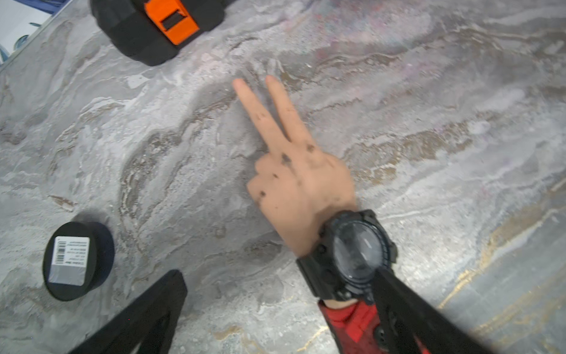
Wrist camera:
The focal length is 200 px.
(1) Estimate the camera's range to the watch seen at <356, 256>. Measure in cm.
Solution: 13.3
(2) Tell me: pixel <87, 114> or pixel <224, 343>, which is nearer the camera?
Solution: pixel <224, 343>
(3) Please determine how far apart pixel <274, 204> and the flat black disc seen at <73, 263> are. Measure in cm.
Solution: 25.4
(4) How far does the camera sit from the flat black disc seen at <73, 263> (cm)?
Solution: 22.8
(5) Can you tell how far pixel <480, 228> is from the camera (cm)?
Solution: 17.5
